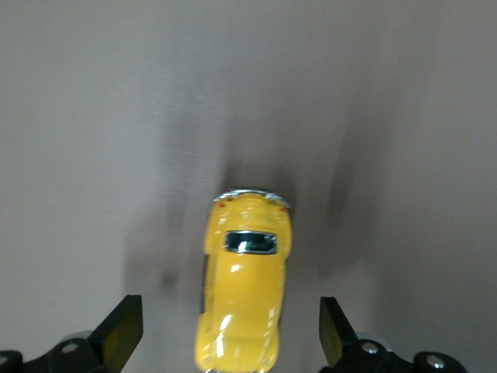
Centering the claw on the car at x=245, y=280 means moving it 1 cm right and 2 cm up.
